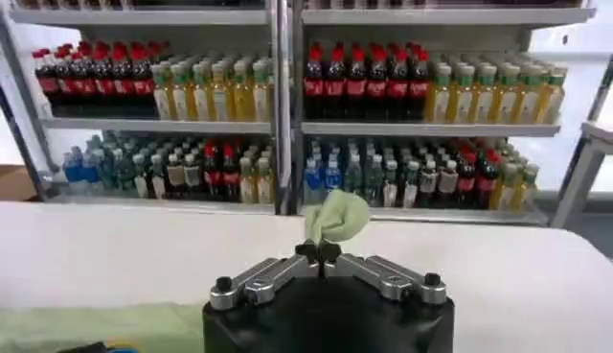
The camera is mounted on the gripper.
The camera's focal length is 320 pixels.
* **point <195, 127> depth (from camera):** 45.0 in
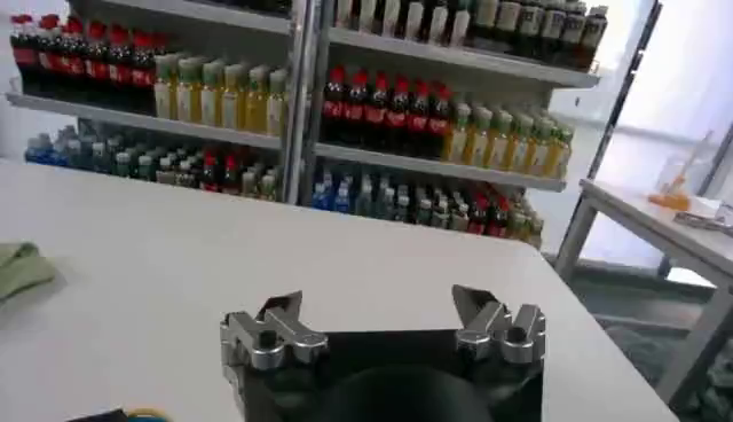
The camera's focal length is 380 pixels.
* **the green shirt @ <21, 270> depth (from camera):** 14.0 in
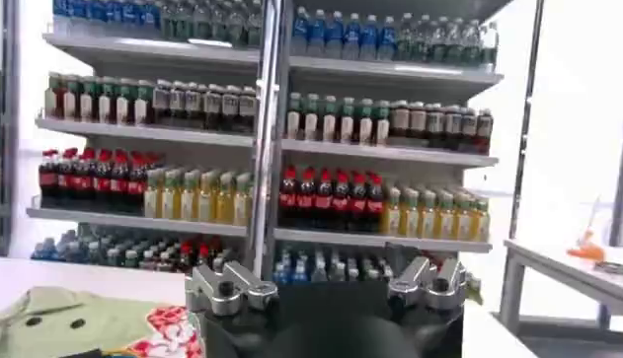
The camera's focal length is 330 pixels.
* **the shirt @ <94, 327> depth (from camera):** 15.0 in
